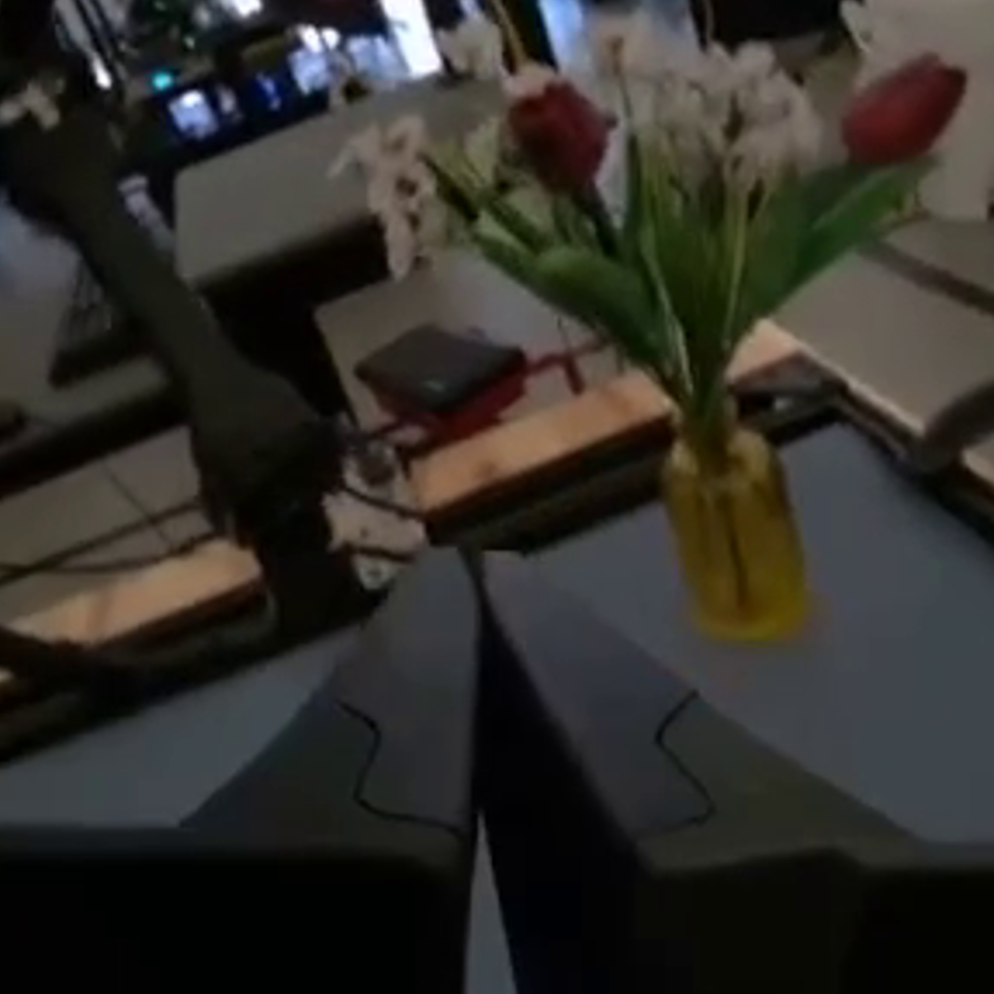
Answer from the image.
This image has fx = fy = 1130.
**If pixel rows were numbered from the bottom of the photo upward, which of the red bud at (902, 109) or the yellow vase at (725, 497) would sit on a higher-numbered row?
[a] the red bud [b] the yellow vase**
a

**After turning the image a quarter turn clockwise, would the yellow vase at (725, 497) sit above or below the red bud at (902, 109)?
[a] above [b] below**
a

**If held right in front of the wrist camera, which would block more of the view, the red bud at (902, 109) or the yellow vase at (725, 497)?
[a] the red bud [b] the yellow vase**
b

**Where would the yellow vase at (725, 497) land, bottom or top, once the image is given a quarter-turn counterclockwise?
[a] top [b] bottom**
a

